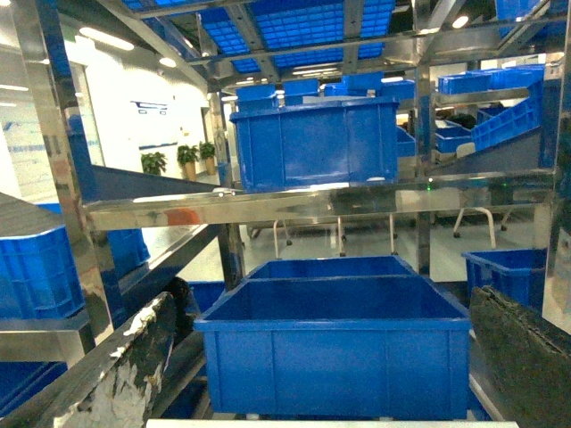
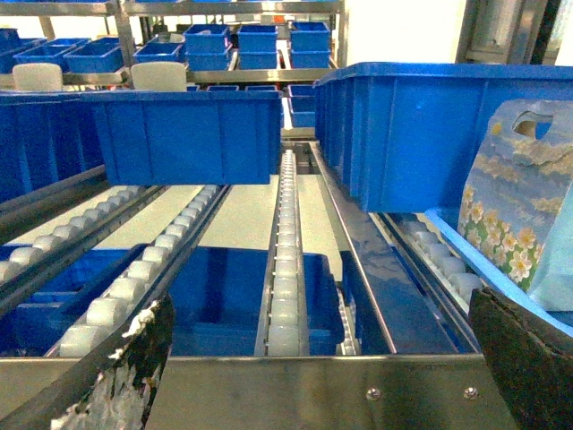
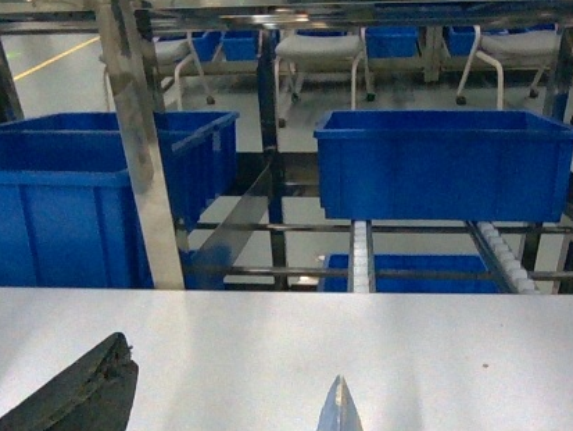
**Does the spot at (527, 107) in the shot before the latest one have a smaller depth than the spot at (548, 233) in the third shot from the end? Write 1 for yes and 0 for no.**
1

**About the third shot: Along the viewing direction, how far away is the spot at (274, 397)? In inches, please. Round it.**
20 inches

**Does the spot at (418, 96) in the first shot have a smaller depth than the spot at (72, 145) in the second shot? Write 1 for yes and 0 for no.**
0

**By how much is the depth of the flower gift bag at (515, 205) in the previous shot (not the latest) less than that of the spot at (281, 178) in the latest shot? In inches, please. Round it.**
41 inches

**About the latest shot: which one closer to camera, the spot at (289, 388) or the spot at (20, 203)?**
The spot at (289, 388)

